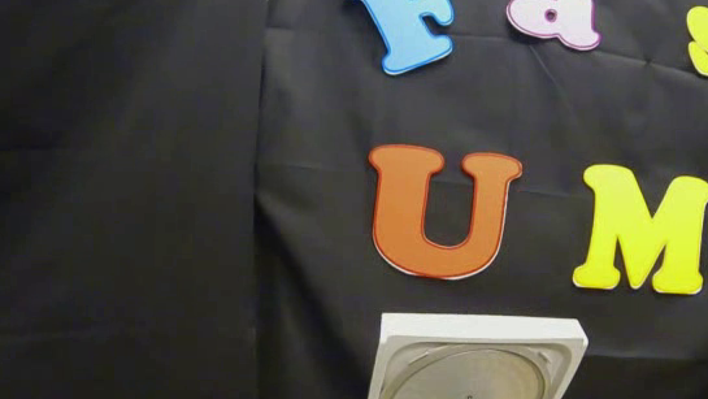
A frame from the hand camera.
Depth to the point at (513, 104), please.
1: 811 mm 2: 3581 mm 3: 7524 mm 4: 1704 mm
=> 1: 811 mm
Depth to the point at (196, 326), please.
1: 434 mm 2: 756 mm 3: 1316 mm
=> 2: 756 mm
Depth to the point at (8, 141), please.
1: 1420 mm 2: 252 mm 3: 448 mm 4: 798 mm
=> 3: 448 mm
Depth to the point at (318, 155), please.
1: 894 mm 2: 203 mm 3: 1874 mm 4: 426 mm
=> 1: 894 mm
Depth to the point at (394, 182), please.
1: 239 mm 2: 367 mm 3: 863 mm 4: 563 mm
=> 3: 863 mm
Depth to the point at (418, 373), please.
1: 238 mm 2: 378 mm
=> 2: 378 mm
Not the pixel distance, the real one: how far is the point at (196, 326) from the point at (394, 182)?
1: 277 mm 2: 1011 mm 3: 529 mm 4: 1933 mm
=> 3: 529 mm
